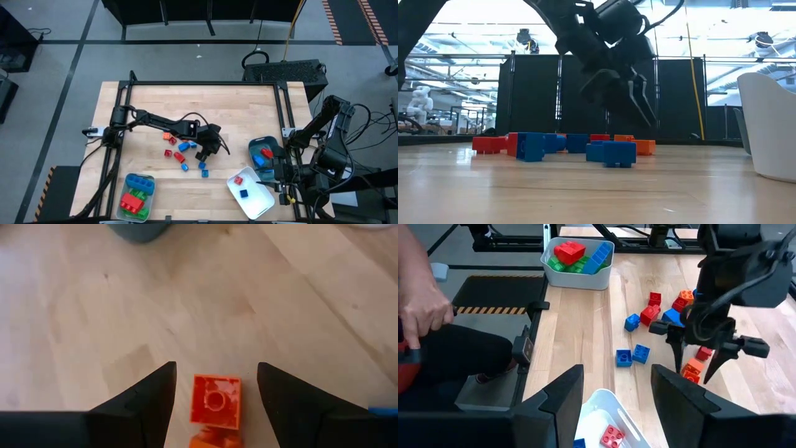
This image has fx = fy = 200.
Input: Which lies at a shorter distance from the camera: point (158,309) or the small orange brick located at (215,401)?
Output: the small orange brick located at (215,401)
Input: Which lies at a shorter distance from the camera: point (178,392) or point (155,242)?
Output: point (178,392)
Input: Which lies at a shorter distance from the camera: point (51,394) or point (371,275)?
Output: point (371,275)
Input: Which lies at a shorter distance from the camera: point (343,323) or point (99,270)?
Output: point (343,323)
